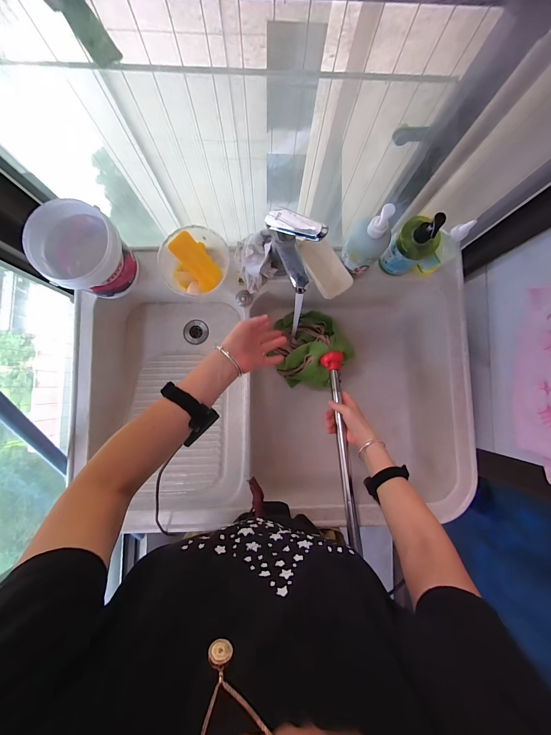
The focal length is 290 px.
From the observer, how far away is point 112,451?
1.085 ft

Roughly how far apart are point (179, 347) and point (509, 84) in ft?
2.78

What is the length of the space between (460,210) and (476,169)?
0.09 m

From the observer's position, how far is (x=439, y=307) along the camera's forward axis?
65.8 centimetres

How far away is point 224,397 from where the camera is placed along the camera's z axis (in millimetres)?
697

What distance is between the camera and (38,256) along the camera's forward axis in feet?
1.67

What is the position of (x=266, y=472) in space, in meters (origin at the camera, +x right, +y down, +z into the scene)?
(-0.023, 0.257, 0.706)

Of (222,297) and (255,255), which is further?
(222,297)

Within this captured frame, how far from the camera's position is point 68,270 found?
0.58 meters

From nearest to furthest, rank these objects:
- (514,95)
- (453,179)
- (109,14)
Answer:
(109,14), (514,95), (453,179)

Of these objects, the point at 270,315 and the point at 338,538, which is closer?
the point at 338,538

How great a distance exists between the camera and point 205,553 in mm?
270

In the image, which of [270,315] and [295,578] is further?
[270,315]

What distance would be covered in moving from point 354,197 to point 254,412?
23.70 inches

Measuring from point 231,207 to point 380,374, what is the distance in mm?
641

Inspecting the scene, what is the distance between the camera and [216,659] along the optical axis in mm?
178

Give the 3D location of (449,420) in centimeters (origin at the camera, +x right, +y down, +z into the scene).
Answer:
(38.2, 11.7, 63.7)

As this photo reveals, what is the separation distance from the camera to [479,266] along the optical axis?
66.9cm

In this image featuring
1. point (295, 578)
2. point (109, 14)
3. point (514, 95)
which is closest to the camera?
point (295, 578)

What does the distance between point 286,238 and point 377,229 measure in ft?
0.51

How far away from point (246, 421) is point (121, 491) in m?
0.36

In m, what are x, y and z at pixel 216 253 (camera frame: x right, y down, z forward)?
(-0.130, -0.251, 0.635)

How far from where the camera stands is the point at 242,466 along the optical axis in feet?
2.09
